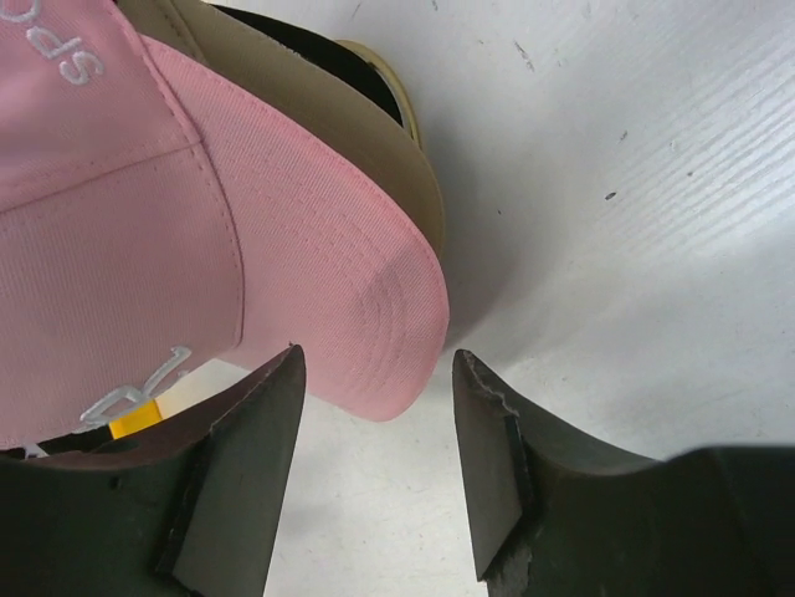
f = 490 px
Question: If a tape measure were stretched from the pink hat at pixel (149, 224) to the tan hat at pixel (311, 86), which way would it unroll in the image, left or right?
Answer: right

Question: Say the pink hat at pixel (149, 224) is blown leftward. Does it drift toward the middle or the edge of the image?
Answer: the edge

